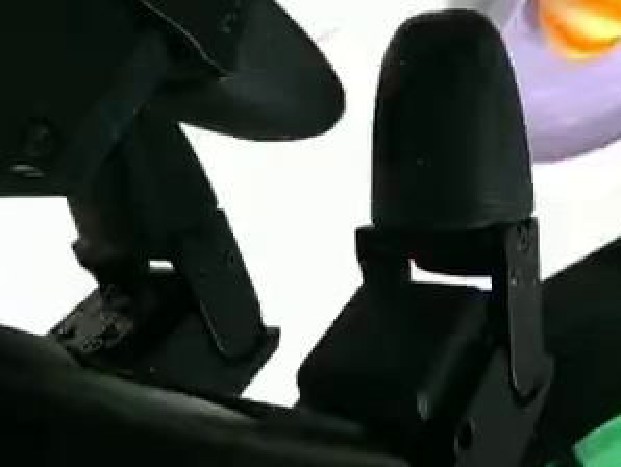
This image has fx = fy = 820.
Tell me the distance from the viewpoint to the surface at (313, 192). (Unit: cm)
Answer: ~38.6cm
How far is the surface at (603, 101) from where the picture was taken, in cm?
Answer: ~41.7cm
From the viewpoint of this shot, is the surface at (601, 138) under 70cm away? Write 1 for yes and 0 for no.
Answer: 1
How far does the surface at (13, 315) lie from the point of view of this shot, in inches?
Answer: ~14.0in
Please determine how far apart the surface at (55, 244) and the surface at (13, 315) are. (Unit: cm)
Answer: ~4.3cm
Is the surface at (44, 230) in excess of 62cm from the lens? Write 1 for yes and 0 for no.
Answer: 0
